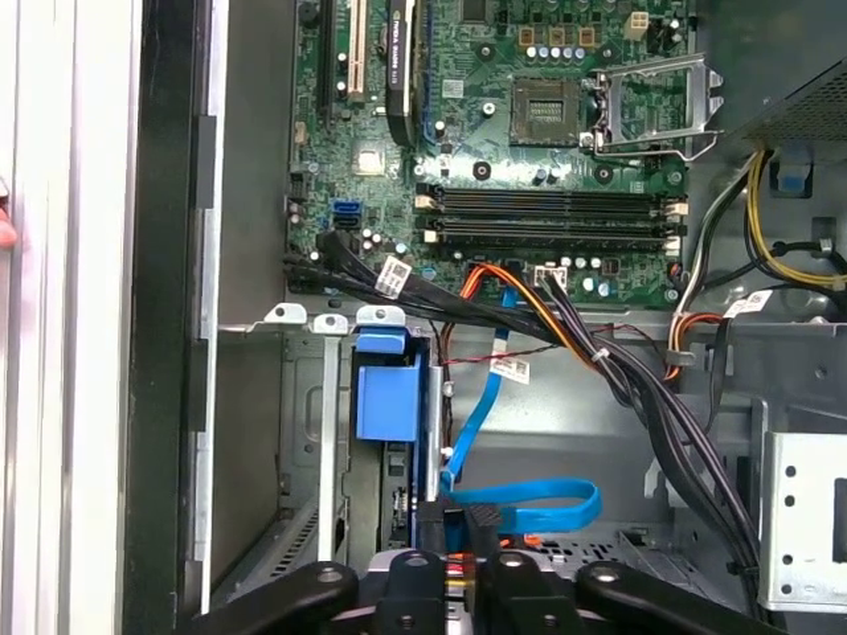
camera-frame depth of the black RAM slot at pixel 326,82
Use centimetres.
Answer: Roughly 32.4 cm
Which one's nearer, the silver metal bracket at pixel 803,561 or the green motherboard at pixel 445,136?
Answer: The silver metal bracket
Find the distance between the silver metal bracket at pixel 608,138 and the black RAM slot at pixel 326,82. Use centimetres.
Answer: Roughly 17.8 cm
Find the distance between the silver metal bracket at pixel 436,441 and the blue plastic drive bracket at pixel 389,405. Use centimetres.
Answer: Roughly 2.5 cm
